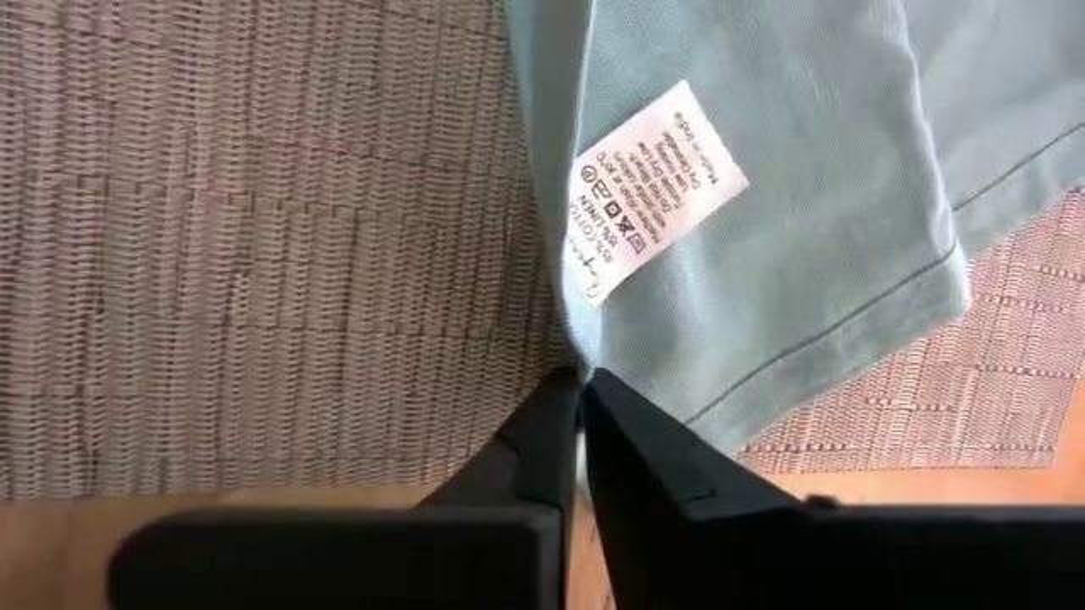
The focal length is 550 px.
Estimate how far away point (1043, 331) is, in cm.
16.3
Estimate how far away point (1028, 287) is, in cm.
15.7
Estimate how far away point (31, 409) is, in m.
0.088
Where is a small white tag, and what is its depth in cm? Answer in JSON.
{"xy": [656, 175], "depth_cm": 11.3}
